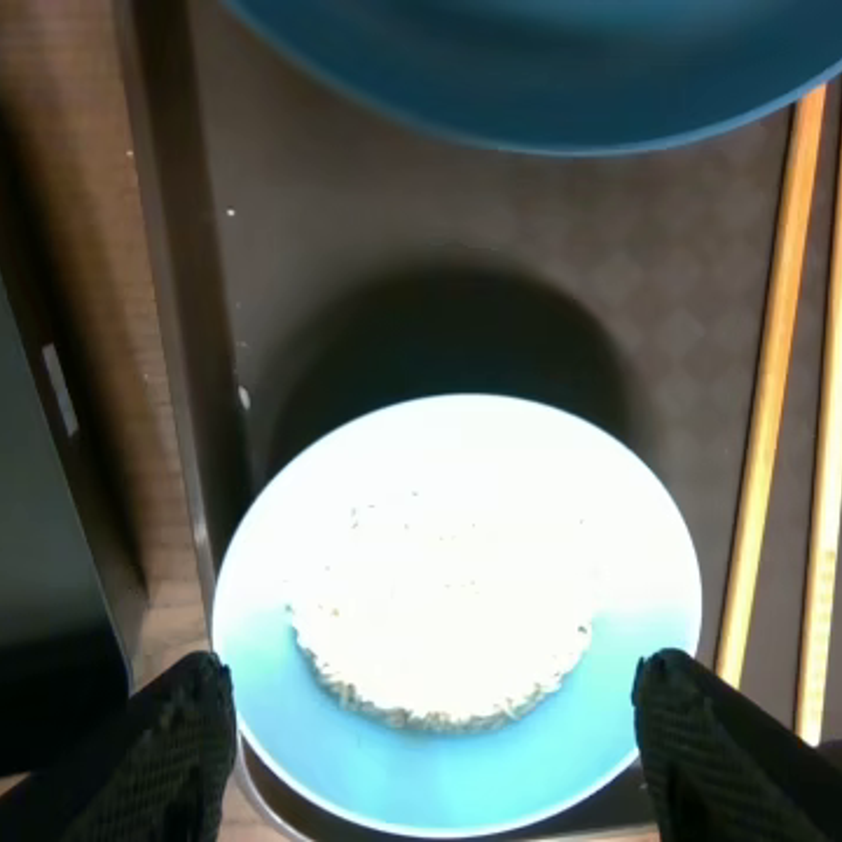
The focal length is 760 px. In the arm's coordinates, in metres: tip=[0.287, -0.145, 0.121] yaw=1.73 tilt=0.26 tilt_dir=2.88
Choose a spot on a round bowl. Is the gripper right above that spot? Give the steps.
Round bowl: at (452, 457)
Going straight down, the gripper lands at: (381, 457)
Gap right in the image ~ 0.020 m
Gap up in the image ~ -0.001 m
Image right, in the arm's axes = (cos(yaw), sin(yaw)) = (cos(1.73), sin(1.73)) = (-0.159, 0.987)
Image up, in the arm's axes = (-sin(yaw), cos(yaw)) = (-0.987, -0.159)
Move = gap right * image right + gap up * image up = 0.020 * (-0.159, 0.987) + (-0.001) * (-0.987, -0.159) = (-0.002, 0.020) m
Goal = tip + move = (0.287, -0.145) + (-0.002, 0.020) = (0.285, -0.125) m
Distance to move = sqrt((-0.002)**2 + 0.020**2) = 0.02010 m
Lined up (within 0.02 m)? 0.02010 >= 0.02, so no
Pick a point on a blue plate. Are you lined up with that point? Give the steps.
Blue plate: at (560, 78)
Going straight down, the gripper lands at: (381, 457)
Gap right in the image ~ 0.044 m
Gap up in the image ~ 0.096 m
Image right, in the arm's axes = (cos(yaw), sin(yaw)) = (cos(1.73), sin(1.73)) = (-0.159, 0.987)
Image up, in the arm's axes = (-sin(yaw), cos(yaw)) = (-0.987, -0.159)
Move = gap right * image right + gap up * image up = 0.044 * (-0.159, 0.987) + 0.096 * (-0.987, -0.159) = (-0.102, 0.028) m
Goal = tip + move = (0.287, -0.145) + (-0.102, 0.028) = (0.185, -0.117) m
Distance to move = sqrt((-0.102)**2 + 0.028**2) = 0.106 m
Lined up (within 0.02 m)? 0.106 >= 0.02, so no
